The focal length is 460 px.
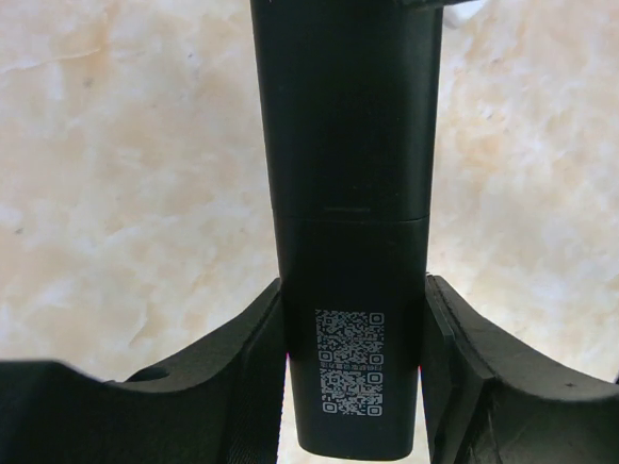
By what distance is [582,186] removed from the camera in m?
0.37

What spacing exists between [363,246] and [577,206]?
331 millimetres

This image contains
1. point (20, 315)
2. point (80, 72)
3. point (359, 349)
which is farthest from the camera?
point (80, 72)

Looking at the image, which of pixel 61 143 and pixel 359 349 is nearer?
pixel 359 349

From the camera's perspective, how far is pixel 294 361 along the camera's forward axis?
0.13 metres

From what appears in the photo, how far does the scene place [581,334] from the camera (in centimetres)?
35.0

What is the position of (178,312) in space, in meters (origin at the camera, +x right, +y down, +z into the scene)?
(-0.081, 0.051, 0.301)

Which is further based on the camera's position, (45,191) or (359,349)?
(45,191)

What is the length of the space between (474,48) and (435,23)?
0.31 metres

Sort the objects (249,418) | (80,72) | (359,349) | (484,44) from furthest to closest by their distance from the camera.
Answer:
(484,44)
(80,72)
(359,349)
(249,418)

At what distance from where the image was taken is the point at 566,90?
377 millimetres

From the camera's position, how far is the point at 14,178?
0.965 feet

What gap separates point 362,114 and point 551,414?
0.228 ft

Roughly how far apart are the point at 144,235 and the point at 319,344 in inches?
8.13

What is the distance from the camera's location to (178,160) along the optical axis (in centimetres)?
31.2

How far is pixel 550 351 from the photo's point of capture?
34.3cm

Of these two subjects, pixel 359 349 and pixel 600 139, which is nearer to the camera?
pixel 359 349

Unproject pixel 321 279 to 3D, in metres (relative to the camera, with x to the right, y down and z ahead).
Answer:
(0.003, 0.012, 0.118)

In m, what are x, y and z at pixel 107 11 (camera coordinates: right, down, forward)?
(-0.132, -0.146, 0.316)

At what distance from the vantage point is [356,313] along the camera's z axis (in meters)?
0.12

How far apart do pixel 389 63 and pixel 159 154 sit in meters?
0.25

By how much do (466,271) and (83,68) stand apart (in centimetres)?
29.6

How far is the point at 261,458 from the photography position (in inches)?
4.07
